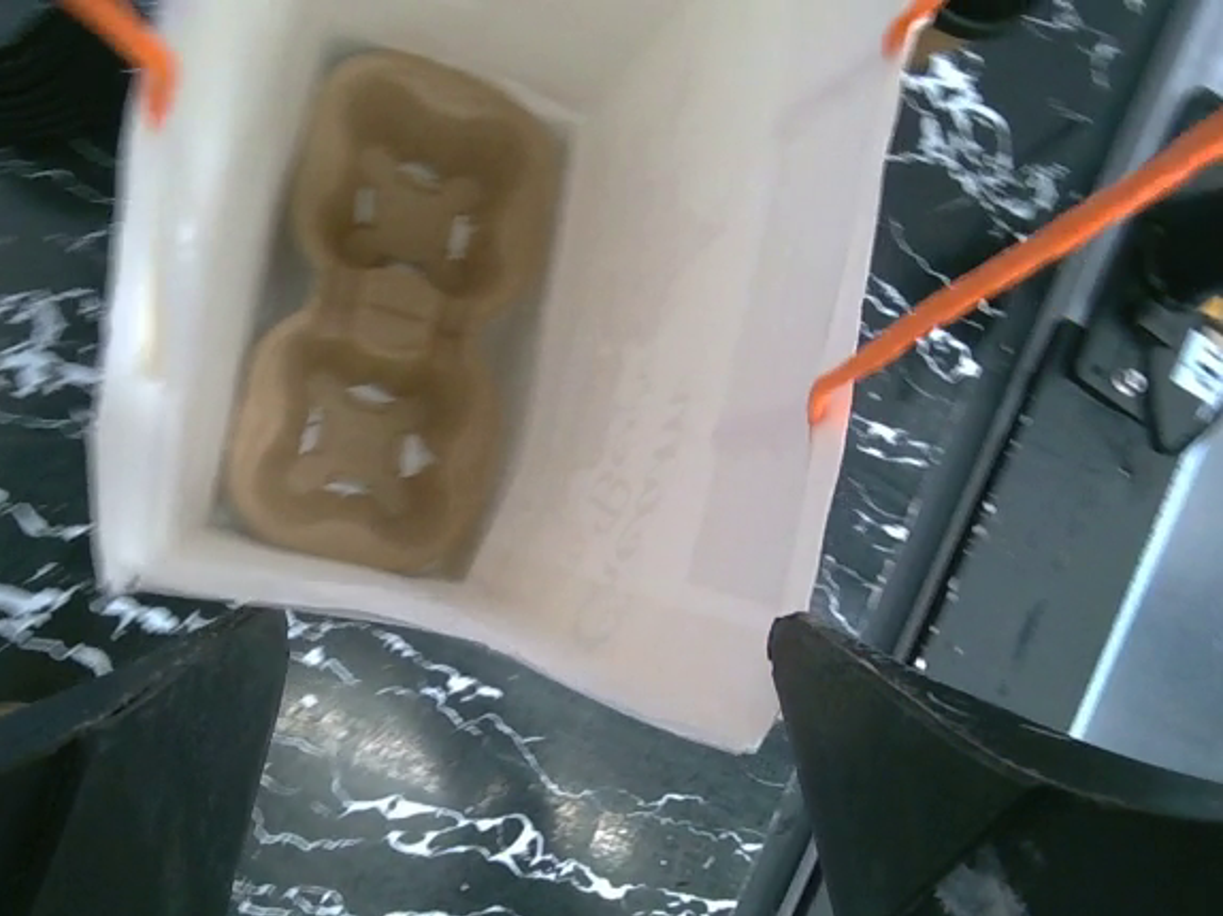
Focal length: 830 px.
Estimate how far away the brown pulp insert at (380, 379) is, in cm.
35.6
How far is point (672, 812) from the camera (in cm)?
44.1
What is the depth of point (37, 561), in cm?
35.8
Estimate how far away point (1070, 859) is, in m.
0.07
